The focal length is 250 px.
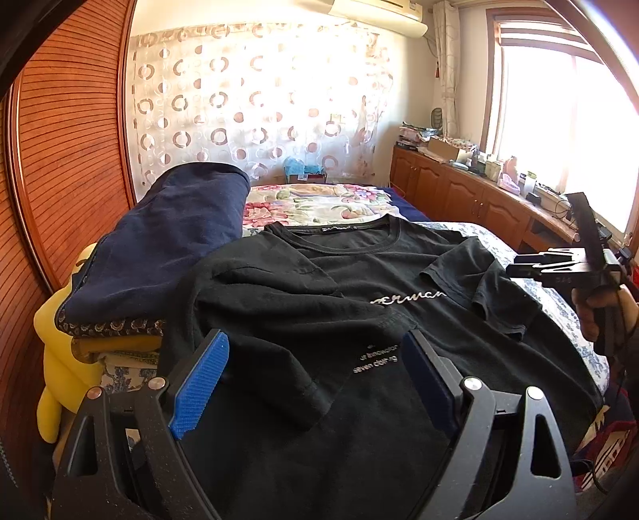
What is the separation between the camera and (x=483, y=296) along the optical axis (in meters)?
0.239

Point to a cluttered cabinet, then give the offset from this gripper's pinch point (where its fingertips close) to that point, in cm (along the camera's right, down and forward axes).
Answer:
(479, 187), offset (102.9, -53.1, 108.1)

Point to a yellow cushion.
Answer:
(60,360)

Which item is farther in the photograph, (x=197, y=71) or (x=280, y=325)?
(x=197, y=71)

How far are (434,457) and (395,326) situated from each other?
0.118 m

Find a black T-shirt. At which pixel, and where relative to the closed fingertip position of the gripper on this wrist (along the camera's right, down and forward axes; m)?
(359, 280), offset (0.053, -0.021, 0.149)

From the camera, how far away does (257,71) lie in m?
1.375

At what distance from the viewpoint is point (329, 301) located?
209 mm

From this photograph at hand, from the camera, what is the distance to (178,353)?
0.134 metres

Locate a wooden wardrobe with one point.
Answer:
(60, 140)

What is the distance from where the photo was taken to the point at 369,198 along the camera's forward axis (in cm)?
130.0

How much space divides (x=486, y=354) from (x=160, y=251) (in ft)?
1.060

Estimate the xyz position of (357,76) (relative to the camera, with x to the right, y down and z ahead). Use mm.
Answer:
(361, -1550, 1529)

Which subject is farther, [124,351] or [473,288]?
[473,288]

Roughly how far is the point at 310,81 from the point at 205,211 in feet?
6.156

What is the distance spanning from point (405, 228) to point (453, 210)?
137.3cm

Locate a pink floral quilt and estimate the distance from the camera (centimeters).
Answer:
(319, 199), 121.5 centimeters

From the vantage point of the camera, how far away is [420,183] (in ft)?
5.674

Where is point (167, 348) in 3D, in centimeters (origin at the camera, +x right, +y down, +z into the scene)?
(-9.5, 5.2, 13.5)

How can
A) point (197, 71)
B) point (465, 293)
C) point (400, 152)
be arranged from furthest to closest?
1. point (400, 152)
2. point (197, 71)
3. point (465, 293)

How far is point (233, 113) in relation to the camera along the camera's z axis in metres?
1.538

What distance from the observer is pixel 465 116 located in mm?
1443
